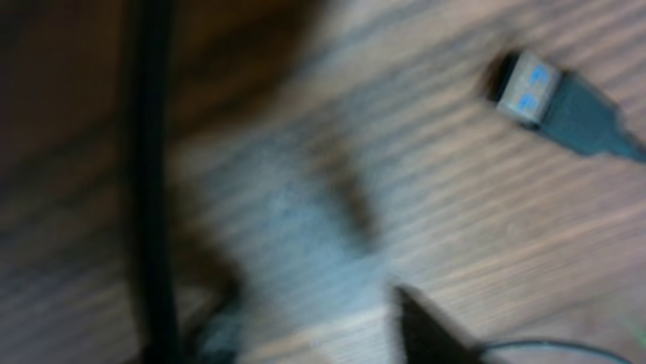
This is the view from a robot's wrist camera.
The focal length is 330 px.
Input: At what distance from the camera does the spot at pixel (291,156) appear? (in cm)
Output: 7.5
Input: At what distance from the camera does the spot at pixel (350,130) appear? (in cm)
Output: 7.5
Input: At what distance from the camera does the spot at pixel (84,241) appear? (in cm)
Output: 7.5
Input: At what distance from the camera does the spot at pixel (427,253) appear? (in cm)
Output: 11.0
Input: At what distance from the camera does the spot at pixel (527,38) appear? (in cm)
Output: 7.1
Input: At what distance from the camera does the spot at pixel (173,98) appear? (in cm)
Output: 6.1
